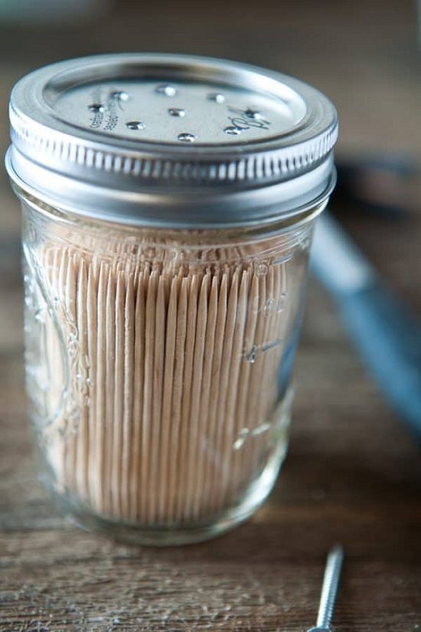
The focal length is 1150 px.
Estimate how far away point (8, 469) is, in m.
0.317
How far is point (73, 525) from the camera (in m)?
0.301
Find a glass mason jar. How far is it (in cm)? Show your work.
Position in the image: (164, 289)
Edge pixels: (156, 541), (168, 59)
Size in the image = sqrt((168 - 156)^2 + (541 - 59)^2) = 482 px
True size ≈ 11.4 cm
Distance from the camera = focal length * true size / size in the image = 1150 * 11.4 / 482 = 27.2 cm
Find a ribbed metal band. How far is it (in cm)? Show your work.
Position in the image: (168, 165)
Edge pixels: (14, 142), (319, 162)
Size in the image = sqrt((319 - 14)^2 + (162 - 142)^2) = 306 px
True size ≈ 6.6 cm
Distance from the camera = focal length * true size / size in the image = 1150 * 6.6 / 306 = 24.8 cm
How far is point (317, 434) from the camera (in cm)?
33.9
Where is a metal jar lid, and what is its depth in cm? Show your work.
Position in the image: (171, 141)
Edge pixels: (13, 129), (330, 150)
Size in the image = sqrt((330 - 13)^2 + (150 - 129)^2) = 318 px
True size ≈ 7.1 cm
Distance from the camera = focal length * true size / size in the image = 1150 * 7.1 / 318 = 25.7 cm
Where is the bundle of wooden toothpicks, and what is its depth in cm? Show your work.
Position in the image: (163, 374)
Edge pixels: (140, 522), (181, 248)
Size in the image = sqrt((181 - 140)^2 + (522 - 248)^2) = 277 px
True size ≈ 6.6 cm
Distance from the camera = focal length * true size / size in the image = 1150 * 6.6 / 277 = 27.4 cm
